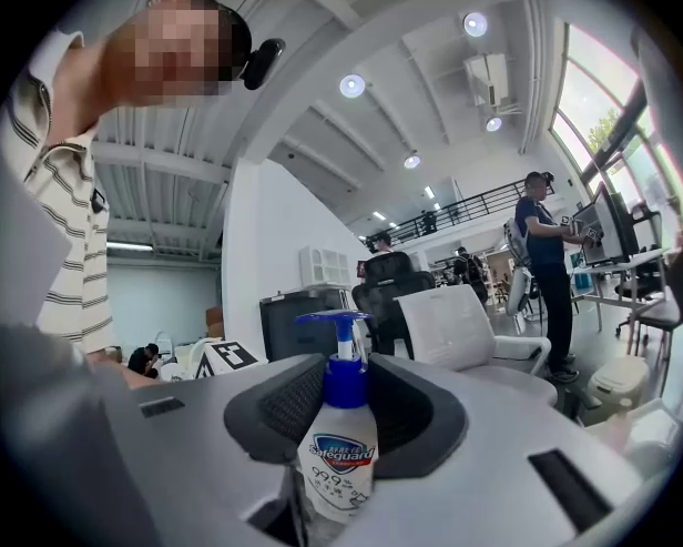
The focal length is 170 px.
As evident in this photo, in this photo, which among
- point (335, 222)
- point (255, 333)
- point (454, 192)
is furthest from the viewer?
point (454, 192)

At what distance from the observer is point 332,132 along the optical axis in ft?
13.908

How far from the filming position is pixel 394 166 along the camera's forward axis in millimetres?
5353

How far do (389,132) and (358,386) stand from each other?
20.757 ft

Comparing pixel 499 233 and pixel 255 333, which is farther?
pixel 499 233

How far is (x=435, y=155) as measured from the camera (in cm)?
459.6

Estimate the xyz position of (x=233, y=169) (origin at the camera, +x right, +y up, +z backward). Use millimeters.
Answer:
(-1074, 1027, -1341)

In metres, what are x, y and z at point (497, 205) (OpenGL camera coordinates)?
(4.497, 1.967, -3.575)

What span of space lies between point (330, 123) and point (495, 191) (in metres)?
5.333

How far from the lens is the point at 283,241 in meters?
2.469

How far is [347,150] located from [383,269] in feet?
18.506

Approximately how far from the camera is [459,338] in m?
0.675

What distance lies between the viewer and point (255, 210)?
1305mm

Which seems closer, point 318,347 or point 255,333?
point 318,347

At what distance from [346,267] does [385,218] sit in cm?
438.9

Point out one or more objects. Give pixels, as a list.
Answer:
- white soap dispenser [336,461]

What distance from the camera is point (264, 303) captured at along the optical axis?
114.9 cm

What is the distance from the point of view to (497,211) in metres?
3.593
